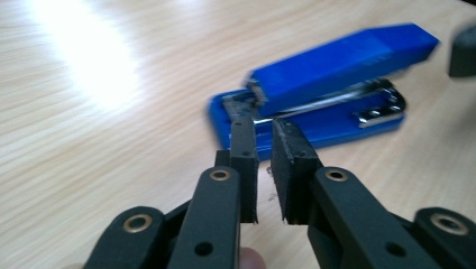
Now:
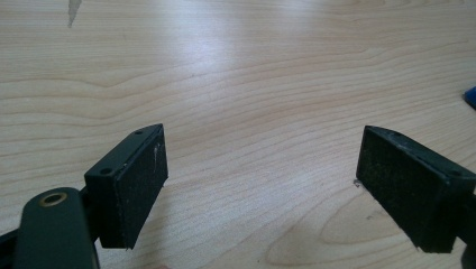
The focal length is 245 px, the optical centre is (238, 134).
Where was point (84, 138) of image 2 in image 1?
out of view
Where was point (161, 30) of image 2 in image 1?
out of view
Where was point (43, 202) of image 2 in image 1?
on the gripper
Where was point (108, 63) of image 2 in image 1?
out of view
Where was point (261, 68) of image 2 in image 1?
out of view
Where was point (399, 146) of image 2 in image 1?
on the gripper
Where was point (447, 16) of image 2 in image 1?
out of view
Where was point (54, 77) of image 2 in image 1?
out of view
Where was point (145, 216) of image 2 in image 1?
on the gripper
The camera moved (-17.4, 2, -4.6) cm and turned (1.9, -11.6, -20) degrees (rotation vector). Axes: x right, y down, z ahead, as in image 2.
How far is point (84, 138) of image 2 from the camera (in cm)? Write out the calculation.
Match in image 1: out of view, so can't triangulate
Depth ≈ 12.2 cm
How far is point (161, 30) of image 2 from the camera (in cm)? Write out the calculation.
Match in image 1: out of view, so can't triangulate
Depth ≈ 18.8 cm
